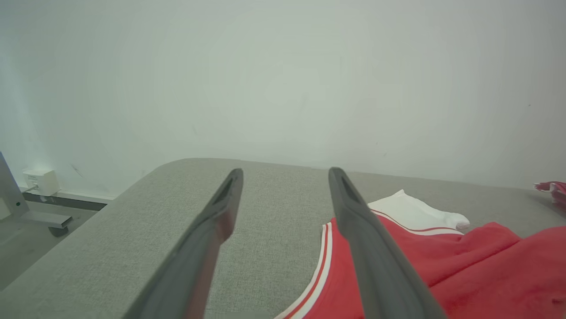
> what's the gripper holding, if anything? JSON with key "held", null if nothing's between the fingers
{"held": null}
> the depth at pixel (219, 67)? Use mm. Roughly is fine.
585 mm
> What's the range from the camera to the garment near (464, 266)? Use mm. Roughly is fine.
230 mm
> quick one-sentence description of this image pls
Two gripper fingers reach over a grey surface against a white wall, with red fabric with white stripes and a piece of white cloth lying toward the right.
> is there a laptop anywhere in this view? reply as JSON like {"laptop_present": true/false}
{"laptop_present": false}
